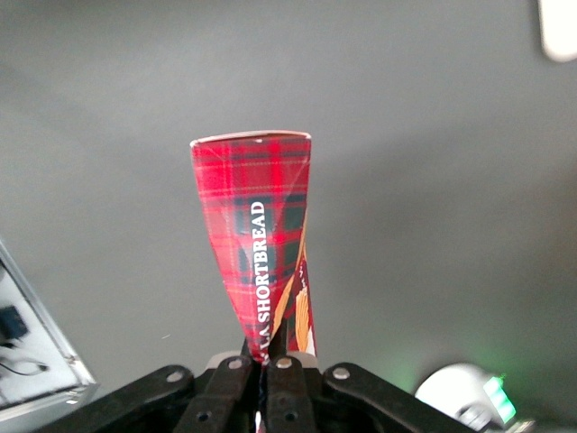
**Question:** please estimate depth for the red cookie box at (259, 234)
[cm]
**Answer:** Approx. 11.8 centimeters.

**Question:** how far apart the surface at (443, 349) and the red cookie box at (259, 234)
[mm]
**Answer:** Approx. 700 millimeters.

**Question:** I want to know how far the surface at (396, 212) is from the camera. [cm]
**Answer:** Approx. 59.8 centimeters.

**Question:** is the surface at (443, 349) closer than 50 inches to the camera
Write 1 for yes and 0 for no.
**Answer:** 1

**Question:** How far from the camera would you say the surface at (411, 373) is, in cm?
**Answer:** Approx. 70.9 centimeters.

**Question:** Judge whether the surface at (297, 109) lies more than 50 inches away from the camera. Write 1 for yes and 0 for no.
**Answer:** 0

